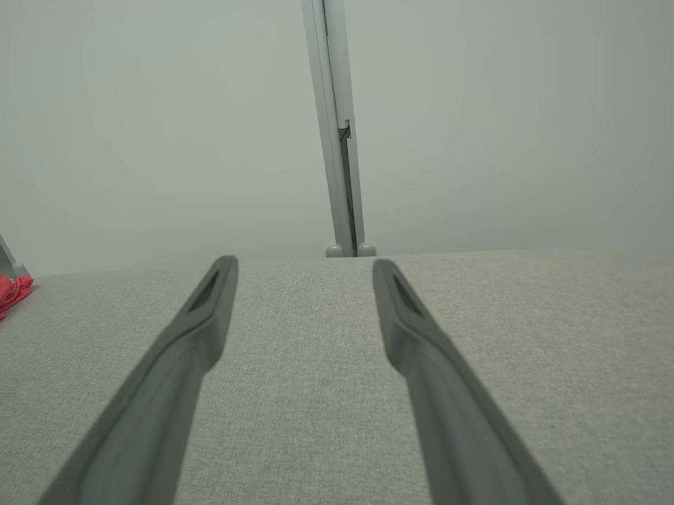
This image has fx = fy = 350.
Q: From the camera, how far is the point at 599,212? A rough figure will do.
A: Looks like 65 centimeters.
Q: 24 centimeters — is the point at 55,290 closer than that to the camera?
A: no
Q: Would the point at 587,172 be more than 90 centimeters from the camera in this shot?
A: no
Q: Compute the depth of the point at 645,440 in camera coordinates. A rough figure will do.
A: It's about 21 centimeters away.
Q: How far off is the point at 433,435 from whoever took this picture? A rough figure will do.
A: It's 7 centimeters away.
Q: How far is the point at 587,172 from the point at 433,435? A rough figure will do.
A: Just about 71 centimeters.
